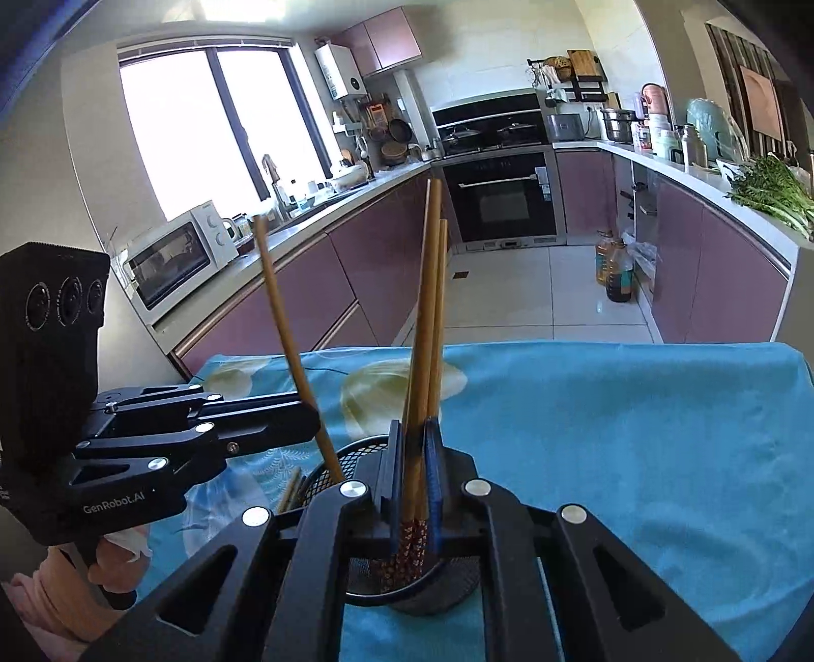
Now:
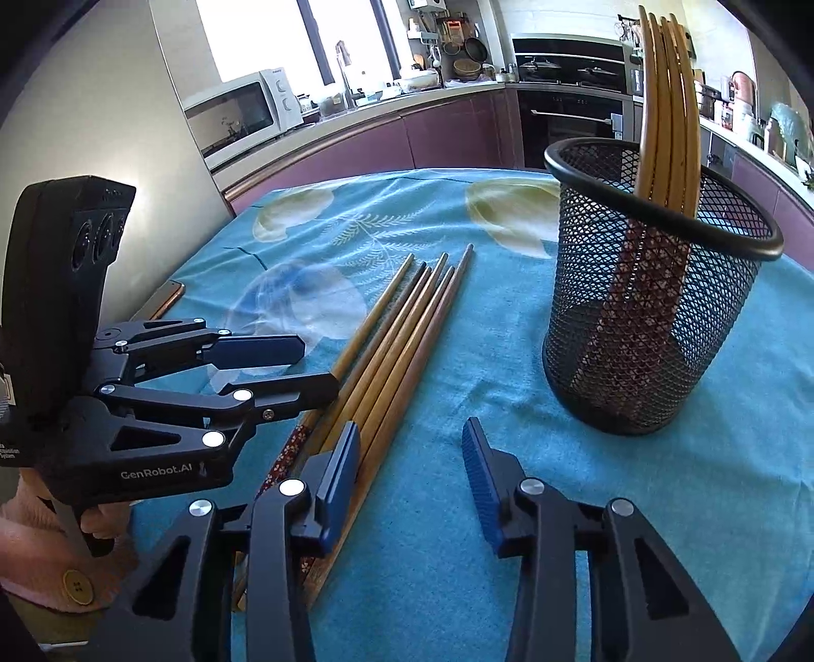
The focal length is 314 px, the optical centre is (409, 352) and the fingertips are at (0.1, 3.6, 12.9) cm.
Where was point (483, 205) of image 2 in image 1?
[352, 403]
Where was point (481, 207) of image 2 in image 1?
[351, 405]
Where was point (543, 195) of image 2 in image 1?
[402, 382]
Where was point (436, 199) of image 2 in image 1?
[321, 395]
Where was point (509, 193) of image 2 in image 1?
[373, 387]
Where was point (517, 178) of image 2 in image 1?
[384, 362]
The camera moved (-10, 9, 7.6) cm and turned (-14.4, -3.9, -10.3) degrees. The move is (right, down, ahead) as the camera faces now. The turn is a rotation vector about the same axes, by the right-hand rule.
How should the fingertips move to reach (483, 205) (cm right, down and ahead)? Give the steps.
Match in image 1: (352, 403)
Lens distortion: too large to triangulate
Estimated depth ≈ 24.6 cm
Right of the camera ≈ 6.4 cm
Down from the camera ≈ -12.8 cm
Offset = (right, down, depth) - fingertips = (6.4, -12.8, 24.6) - (0.1, 3.6, 12.9) = (6.3, -16.4, 11.7) cm
Would the fingertips close on that exact spot? no
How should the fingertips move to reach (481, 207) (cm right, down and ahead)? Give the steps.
Match in image 1: (351, 405)
Lens distortion: too large to triangulate
Estimated depth ≈ 24.6 cm
Right of the camera ≈ 6.2 cm
Down from the camera ≈ -12.6 cm
Offset = (right, down, depth) - fingertips = (6.2, -12.6, 24.6) - (0.1, 3.6, 12.9) = (6.1, -16.2, 11.7) cm
Would the fingertips close on that exact spot? no
